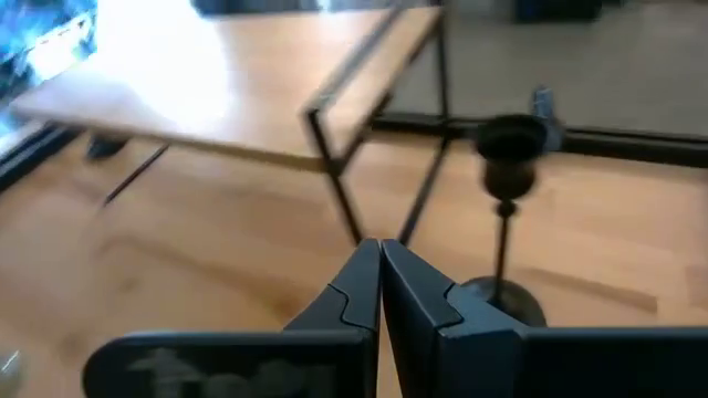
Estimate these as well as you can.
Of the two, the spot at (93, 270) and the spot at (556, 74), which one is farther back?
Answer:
The spot at (556, 74)
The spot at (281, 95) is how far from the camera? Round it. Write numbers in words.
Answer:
Twenty-six centimetres
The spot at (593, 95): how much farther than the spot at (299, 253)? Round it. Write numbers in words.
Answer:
One hundred thirty-six centimetres
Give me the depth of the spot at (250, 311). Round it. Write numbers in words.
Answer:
Thirty-one centimetres
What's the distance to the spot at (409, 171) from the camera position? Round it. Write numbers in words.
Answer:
Thirty-nine centimetres
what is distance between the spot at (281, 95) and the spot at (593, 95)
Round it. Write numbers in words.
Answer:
One hundred ninety-three centimetres
